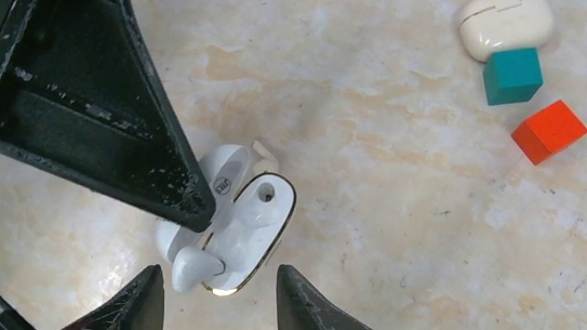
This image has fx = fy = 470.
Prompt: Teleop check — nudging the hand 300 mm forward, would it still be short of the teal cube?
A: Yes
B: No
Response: B

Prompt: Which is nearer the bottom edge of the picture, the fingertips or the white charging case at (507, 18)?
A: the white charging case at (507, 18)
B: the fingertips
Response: B

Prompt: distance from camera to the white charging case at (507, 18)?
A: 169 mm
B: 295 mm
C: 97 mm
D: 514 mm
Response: B

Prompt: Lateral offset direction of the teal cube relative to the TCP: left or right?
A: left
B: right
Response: B

